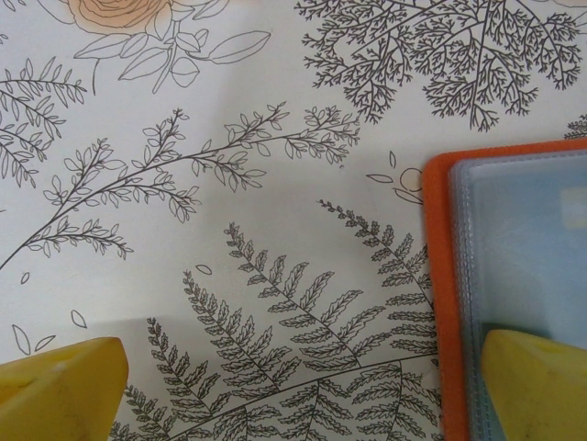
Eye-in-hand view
Question: Depth to the card holder at pixel 514,257, please.
A. 9.4 cm
B. 14.2 cm
Answer: A

Question: At what distance from the camera does the point at 104,368 appear?
A. 1.3 cm
B. 8.6 cm
C. 2.4 cm
D. 4.6 cm
Answer: B

Question: Which of the two, the point at 376,132 or the point at 102,344, is further from the camera?
A. the point at 376,132
B. the point at 102,344
Answer: A

Question: In this picture, how far from the camera is the point at 254,424?
A. 10.5 cm
B. 6.6 cm
C. 16.7 cm
Answer: A

Question: At what distance from the camera does the point at 208,28 appear?
A. 16.2 cm
B. 11.4 cm
Answer: B

Question: Find the distance between the point at 448,216 and the camera.
A. 89.9 cm
B. 20.9 cm
C. 10.1 cm
D. 43.3 cm
Answer: C

